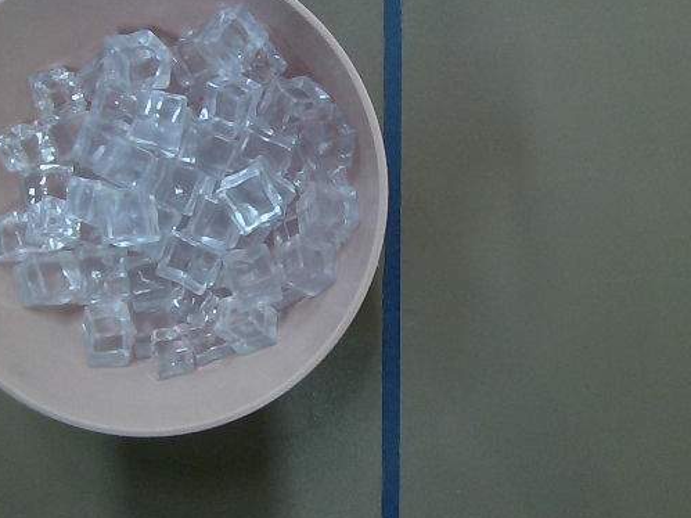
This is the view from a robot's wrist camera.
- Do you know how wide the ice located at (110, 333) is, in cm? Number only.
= 2.5
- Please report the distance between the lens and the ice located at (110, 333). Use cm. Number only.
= 31.4
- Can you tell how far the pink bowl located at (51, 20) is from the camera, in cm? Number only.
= 28.4
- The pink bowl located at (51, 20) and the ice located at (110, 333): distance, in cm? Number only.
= 14.8
